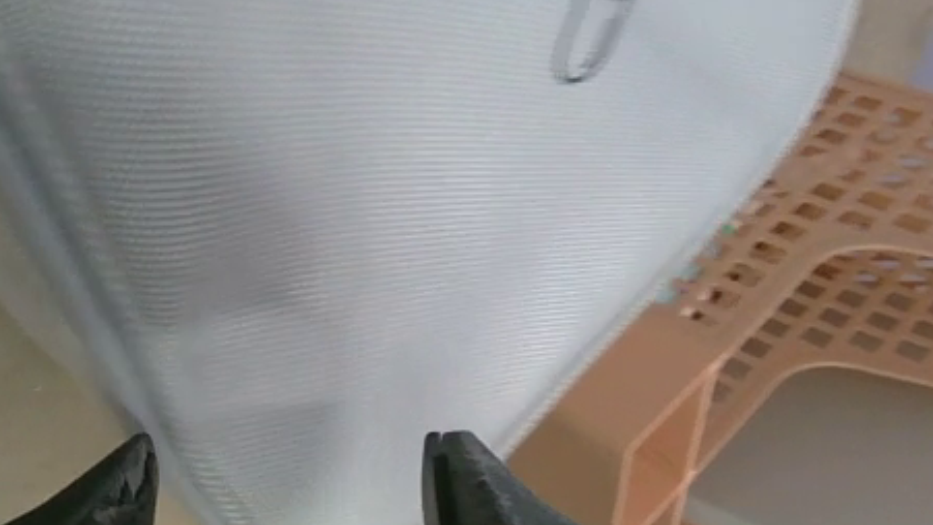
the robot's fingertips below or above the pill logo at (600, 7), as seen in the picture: below
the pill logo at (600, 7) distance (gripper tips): 4.3 inches
